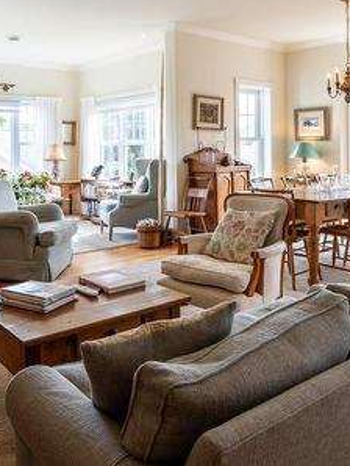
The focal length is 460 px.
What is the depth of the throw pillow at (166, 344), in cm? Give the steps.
Edge pixels: (82, 360), (236, 312)
Actual size: about 41.2 cm
Size in pixels = sqrt((236 - 82)^2 + (360 - 312)^2) = 161 px
Depth = focal length * actual size / size in pixels = 460 * 41.2 / 161 = 117.7 cm
